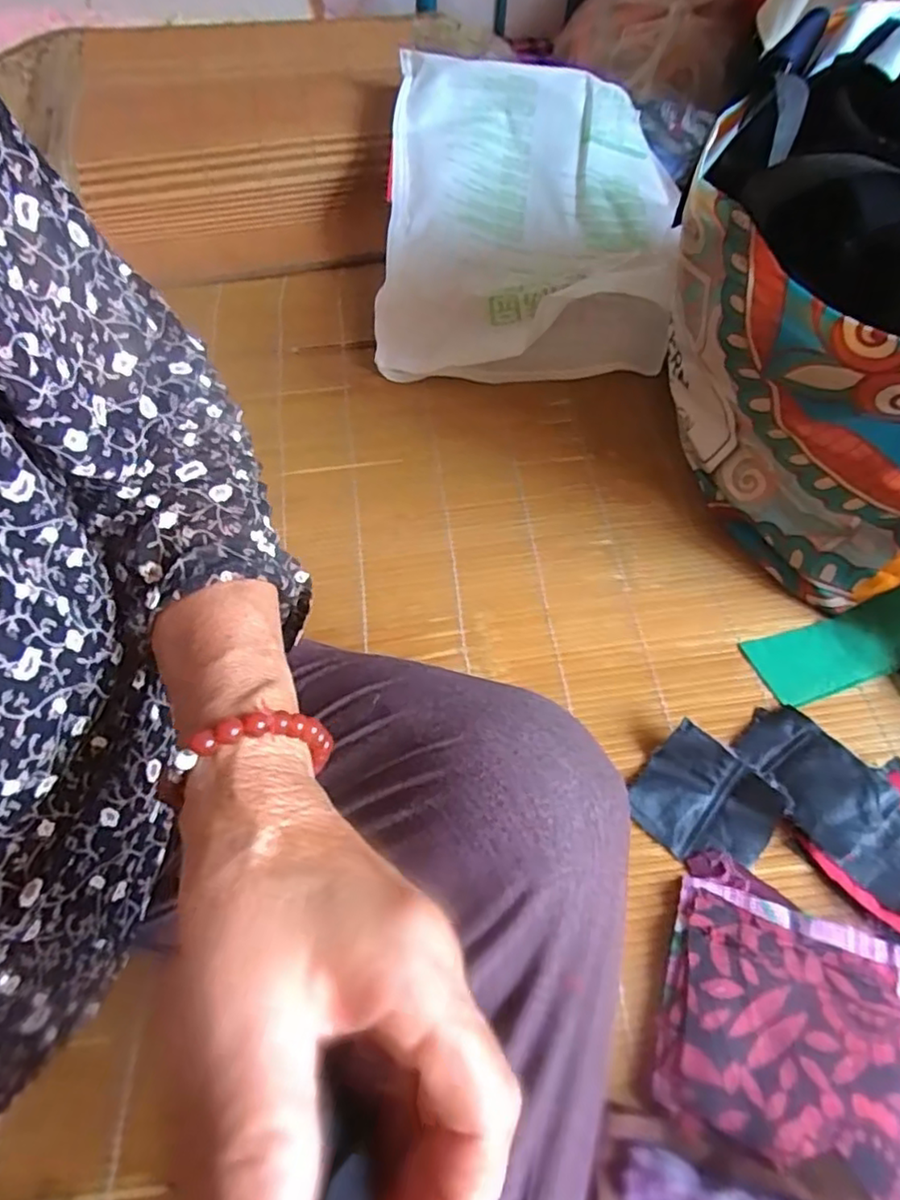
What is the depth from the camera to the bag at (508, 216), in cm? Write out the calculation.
Opposite edges: (524, 63), (524, 381)
True span parallel to the image plane ≈ 31.1 cm
Apparent span = 381 − 63 = 318 px
Focal length ≈ 630 px
Depth = focal length × true span / apparent span = 630 × 31.1 / 318 = 61.6 cm
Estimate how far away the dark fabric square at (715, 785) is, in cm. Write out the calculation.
Opposite edges: (648, 758), (762, 852)
True span parallel to the image plane ≈ 8.9 cm
Apparent span = √((762 − 648)² + (852 − 758)²) = 148 px
Depth = focal length × true span / apparent span = 630 × 8.9 / 148 = 37.9 cm
